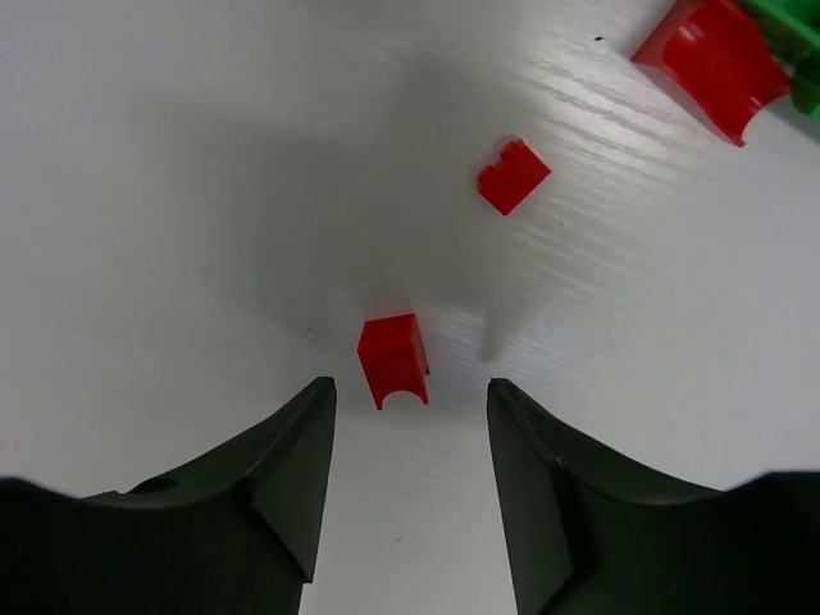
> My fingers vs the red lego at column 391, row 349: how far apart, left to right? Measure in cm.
Left by 0.5 cm.
